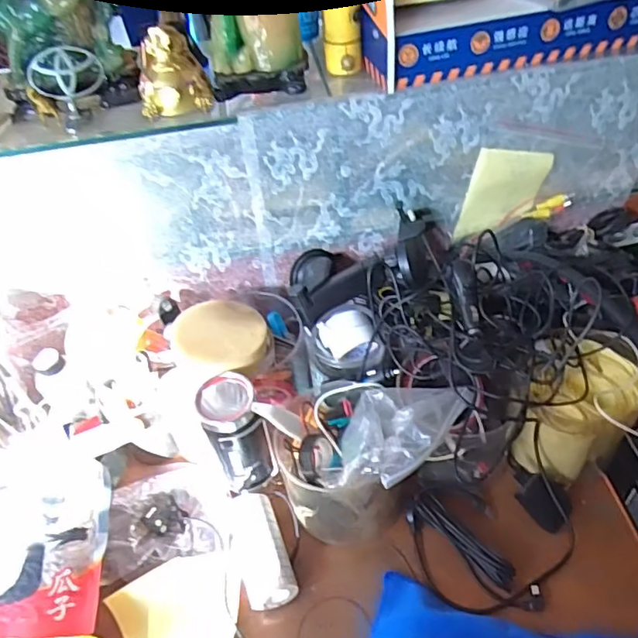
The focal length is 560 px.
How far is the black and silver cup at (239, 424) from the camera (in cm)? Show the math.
Edges: (216, 376), (257, 486)
Physical span ~ 12.2 cm
Apparent span = sqrt((257 - 216)**2 + (486 - 376)**2) = 117 px
Distance from the camera = focal length * physical span / apparent span = 560 * 12.2 / 117 = 58.4 cm
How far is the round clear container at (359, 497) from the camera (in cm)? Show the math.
Edges: (272, 431), (393, 523)
Physical span ~ 15.5 cm
Apparent span = sqrt((393 - 272)**2 + (523 - 431)**2) = 152 px
Distance from the camera = focal length * physical span / apparent span = 560 * 15.5 / 152 = 57.1 cm
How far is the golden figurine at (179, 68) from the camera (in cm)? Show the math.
Edges: (170, 25), (170, 117)
Physical span ~ 9.1 cm
Apparent span = 117 - 25 = 92 px
Distance from the camera = focal length * physical span / apparent span = 560 * 9.1 / 92 = 55.4 cm
